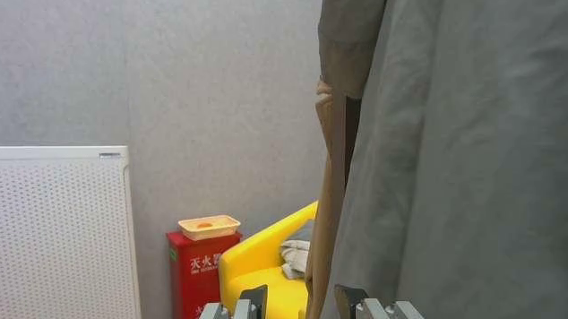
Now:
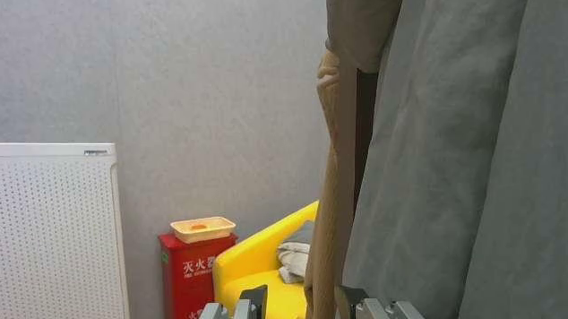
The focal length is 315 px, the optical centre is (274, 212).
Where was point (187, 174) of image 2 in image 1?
[194, 174]
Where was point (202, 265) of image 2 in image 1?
[208, 262]
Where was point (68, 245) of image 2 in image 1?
[83, 243]
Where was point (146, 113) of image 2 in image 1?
[155, 116]
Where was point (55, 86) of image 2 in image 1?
[70, 91]
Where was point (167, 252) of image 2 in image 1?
[174, 249]
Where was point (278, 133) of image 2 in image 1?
[281, 135]
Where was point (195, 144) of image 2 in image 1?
[202, 146]
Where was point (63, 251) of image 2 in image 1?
[78, 248]
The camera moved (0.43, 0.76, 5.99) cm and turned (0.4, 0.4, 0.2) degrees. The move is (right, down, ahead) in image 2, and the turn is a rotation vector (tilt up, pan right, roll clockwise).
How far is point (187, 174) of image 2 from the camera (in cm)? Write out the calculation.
In image 1: (194, 174)
Lens distortion: small
With the camera's turn undone = (194, 174) rotated by (-0.4, -0.4, -0.2) degrees = (192, 176)
Parallax in x = 192 - 187 = 5 px, too small to triangulate
Estimated depth ≈ 146.6 cm
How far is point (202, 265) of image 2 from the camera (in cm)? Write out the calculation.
In image 1: (208, 262)
Lens distortion: small
With the camera's turn undone = (208, 262) rotated by (-0.4, -0.4, -0.2) degrees = (206, 265)
Parallax in x = 206 - 202 = 4 px, too small to triangulate
Estimated depth ≈ 141.2 cm
